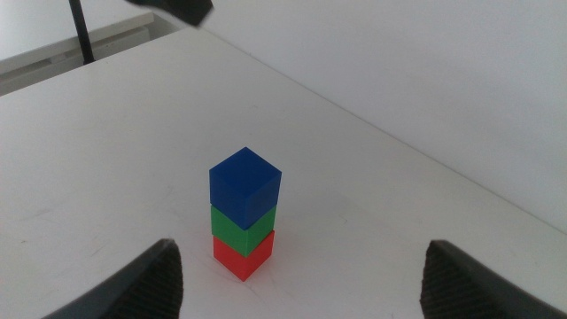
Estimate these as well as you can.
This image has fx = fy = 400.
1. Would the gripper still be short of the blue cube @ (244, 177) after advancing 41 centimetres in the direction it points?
No.
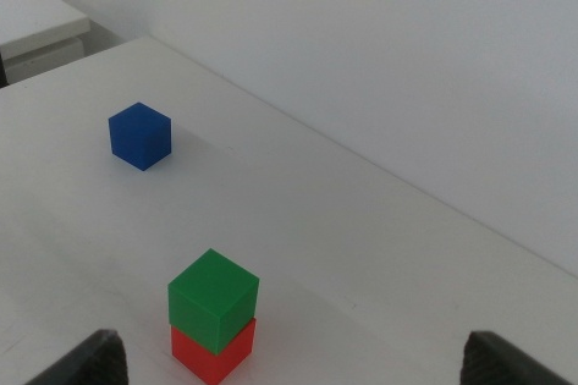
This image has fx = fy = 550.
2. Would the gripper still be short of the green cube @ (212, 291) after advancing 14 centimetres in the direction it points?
Yes.
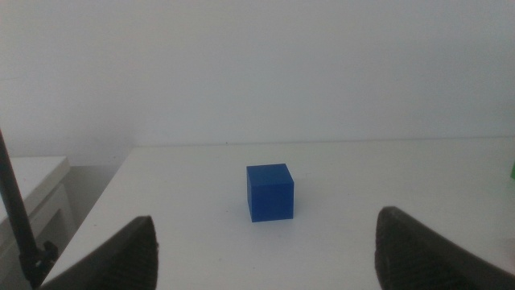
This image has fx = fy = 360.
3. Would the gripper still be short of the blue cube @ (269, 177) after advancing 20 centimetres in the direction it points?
Yes.
